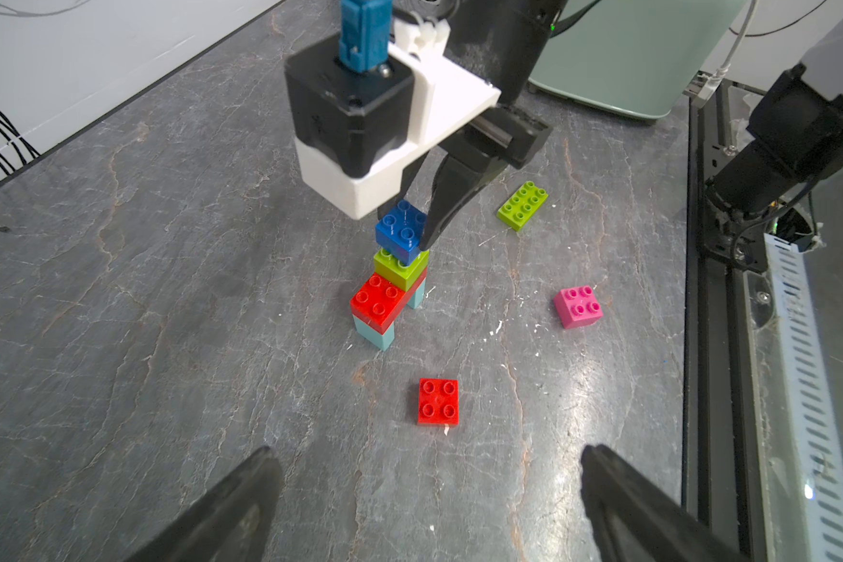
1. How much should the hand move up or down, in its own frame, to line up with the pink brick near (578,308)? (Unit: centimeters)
7.5 cm down
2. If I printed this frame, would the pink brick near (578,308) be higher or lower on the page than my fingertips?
Higher
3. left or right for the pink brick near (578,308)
Right
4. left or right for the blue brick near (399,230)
Left
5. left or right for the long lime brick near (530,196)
Right
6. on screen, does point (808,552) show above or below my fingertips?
Below
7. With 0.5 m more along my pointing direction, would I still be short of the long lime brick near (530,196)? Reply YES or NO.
NO
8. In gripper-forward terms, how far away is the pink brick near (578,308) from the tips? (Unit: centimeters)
19.5 cm
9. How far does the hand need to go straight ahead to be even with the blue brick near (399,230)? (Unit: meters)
0.153 m
